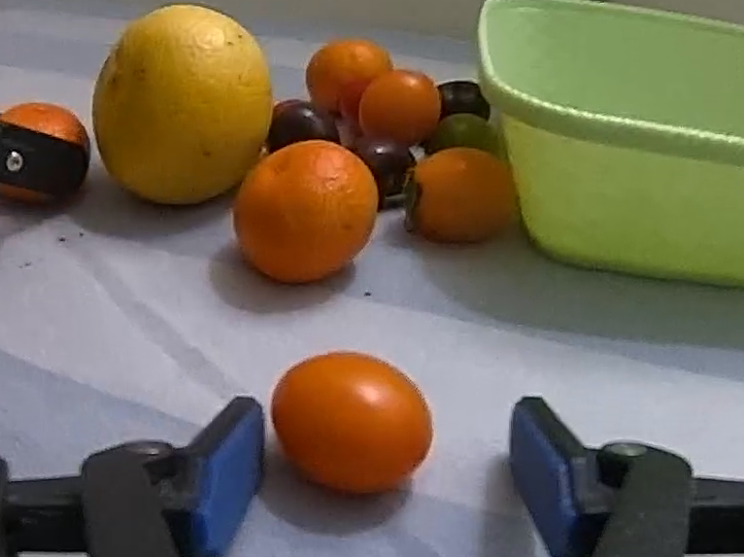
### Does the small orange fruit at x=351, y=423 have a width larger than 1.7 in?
No.

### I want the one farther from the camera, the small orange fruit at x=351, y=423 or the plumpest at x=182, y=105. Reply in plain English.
I think the plumpest.

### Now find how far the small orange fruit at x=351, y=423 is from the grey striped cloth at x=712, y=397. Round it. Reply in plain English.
They're about 4 in apart.

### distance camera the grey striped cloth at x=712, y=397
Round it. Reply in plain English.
Roughly 7 in.

